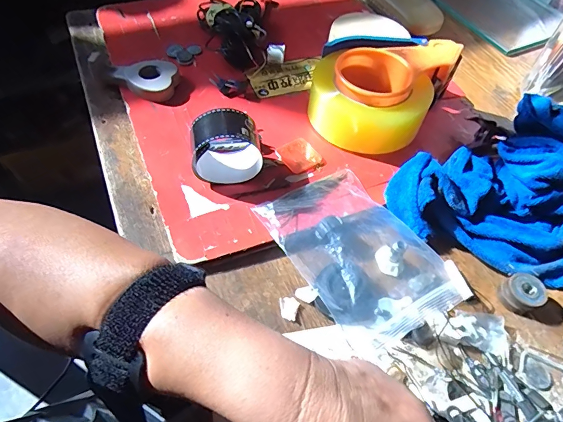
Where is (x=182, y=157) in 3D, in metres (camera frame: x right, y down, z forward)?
(-0.096, -0.052, 0.381)

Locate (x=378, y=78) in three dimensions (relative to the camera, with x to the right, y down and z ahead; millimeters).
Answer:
(104, -142, 433)

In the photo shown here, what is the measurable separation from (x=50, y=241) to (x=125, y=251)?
1.54 inches

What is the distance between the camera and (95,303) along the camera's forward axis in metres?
0.19

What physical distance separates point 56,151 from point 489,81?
3.463ft

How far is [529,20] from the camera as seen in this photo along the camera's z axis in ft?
2.19

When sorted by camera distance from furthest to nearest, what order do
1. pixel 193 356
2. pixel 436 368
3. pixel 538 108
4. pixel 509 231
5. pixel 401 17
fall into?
1. pixel 401 17
2. pixel 538 108
3. pixel 509 231
4. pixel 436 368
5. pixel 193 356

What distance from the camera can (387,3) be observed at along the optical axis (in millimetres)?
554

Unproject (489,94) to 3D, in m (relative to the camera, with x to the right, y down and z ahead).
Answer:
(0.261, -0.147, 0.514)

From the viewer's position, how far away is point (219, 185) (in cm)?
37.1

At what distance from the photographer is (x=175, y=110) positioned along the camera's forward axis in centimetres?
42.1

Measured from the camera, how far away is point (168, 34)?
532 mm

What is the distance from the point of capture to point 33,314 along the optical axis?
0.20 m

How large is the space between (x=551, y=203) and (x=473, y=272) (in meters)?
0.10

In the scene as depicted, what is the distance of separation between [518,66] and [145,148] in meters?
0.51

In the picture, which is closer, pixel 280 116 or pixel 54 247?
pixel 54 247

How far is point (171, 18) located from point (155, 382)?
48.7cm

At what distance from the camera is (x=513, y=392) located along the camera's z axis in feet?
0.96

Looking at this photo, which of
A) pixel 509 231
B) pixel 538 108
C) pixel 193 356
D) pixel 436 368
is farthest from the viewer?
pixel 538 108

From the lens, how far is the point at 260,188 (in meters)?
0.37

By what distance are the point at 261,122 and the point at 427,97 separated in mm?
169

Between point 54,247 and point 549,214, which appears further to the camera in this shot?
point 549,214

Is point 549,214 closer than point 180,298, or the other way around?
point 180,298
